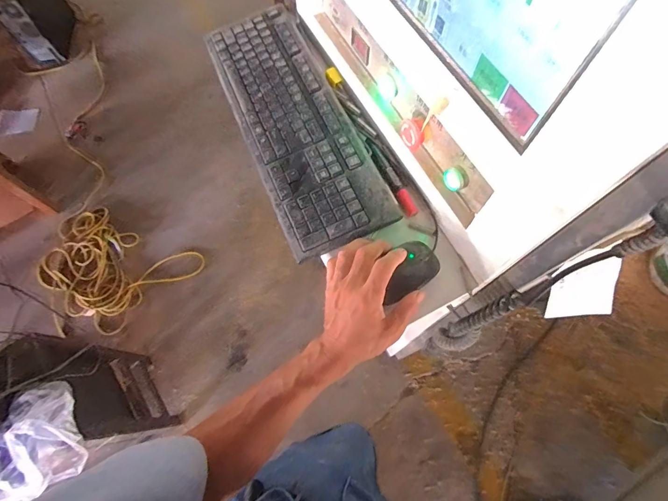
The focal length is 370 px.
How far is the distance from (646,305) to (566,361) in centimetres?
46.4

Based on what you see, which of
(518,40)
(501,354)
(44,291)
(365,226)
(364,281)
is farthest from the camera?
(44,291)

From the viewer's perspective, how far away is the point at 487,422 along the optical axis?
1.326 metres

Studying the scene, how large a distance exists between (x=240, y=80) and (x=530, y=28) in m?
0.455

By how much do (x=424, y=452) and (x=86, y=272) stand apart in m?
1.600

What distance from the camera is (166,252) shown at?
5.582ft

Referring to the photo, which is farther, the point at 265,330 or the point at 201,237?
the point at 201,237

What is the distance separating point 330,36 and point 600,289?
515 mm

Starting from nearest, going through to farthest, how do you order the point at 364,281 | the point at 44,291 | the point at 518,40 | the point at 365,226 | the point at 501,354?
the point at 518,40 < the point at 364,281 < the point at 365,226 < the point at 501,354 < the point at 44,291

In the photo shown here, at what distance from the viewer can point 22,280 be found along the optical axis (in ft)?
4.882

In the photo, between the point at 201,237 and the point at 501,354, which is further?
the point at 201,237

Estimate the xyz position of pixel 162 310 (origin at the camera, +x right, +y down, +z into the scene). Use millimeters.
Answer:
(-738, 256, 1570)

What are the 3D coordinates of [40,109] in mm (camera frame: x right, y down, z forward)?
(-1570, -755, 1952)

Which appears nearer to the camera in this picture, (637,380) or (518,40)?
(518,40)

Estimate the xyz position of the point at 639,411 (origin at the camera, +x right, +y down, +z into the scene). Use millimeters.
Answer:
(1205, 632, 1438)

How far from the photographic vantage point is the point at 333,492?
0.478m

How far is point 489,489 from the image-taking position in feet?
4.095

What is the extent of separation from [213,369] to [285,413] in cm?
115.0

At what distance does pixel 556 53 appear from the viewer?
0.792 ft

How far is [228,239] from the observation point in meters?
1.686

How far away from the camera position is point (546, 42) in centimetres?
24.5

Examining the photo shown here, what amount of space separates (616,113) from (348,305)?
292mm

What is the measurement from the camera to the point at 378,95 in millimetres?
516
